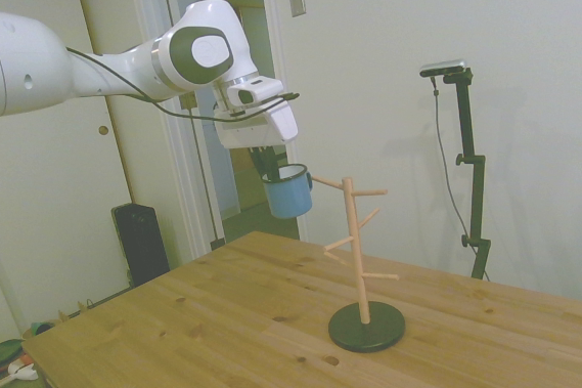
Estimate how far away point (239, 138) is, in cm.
75.6
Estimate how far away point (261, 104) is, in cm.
65.7
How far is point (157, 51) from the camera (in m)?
0.595
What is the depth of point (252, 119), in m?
0.707
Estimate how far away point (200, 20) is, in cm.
62.0
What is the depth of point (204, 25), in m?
0.620
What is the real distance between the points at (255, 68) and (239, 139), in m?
0.137
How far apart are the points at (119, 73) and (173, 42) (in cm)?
11.5
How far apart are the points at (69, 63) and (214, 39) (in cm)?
21.1
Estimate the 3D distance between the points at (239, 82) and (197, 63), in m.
0.096
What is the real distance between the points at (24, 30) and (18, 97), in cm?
7.1
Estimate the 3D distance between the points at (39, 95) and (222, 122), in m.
0.356
